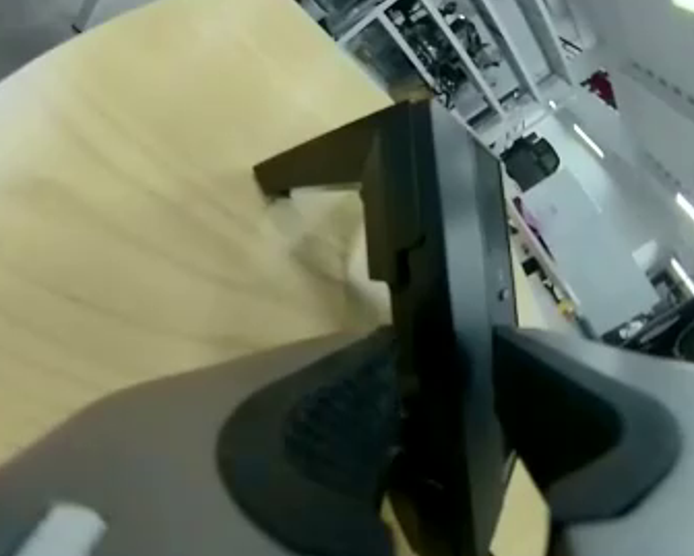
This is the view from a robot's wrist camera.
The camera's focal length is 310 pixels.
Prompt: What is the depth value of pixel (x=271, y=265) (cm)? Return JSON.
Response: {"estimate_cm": 15.6}

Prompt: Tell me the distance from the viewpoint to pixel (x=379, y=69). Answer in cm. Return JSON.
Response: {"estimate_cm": 255.5}

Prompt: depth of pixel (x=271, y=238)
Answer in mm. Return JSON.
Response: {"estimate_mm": 163}

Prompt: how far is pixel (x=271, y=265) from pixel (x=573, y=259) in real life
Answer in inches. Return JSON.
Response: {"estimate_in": 43.8}

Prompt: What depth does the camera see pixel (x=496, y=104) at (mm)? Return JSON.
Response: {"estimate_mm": 2362}

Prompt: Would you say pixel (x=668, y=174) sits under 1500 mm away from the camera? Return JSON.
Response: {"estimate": false}

